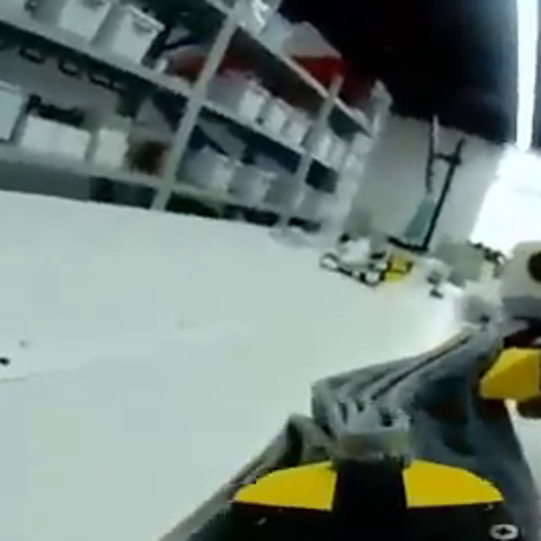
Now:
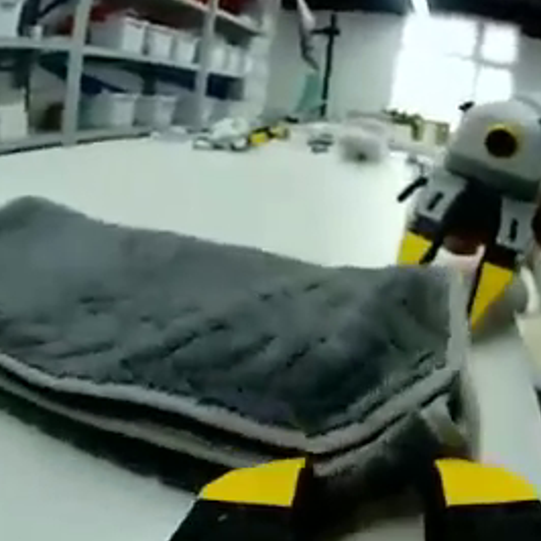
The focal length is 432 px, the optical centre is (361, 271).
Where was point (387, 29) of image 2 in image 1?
[487, 158]
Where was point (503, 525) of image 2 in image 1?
on the gripper
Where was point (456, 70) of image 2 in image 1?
out of view
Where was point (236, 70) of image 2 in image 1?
[337, 163]
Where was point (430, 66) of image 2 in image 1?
[519, 202]
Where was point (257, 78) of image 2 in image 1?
[353, 175]
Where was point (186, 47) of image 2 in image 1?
[298, 128]
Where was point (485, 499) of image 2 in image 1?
on the gripper
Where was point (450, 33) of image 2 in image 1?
out of view
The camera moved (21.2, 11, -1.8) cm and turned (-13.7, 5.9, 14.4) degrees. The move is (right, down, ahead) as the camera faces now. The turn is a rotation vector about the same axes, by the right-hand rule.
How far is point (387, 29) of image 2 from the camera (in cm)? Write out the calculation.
Same point in image 1: (487, 158)
Lens distortion: too large to triangulate
Depth by eye ≈ 542.0 cm
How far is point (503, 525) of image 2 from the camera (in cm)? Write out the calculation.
Same point in image 1: it moves with the camera, so can't triangulate
Depth by eye ≈ 7.3 cm
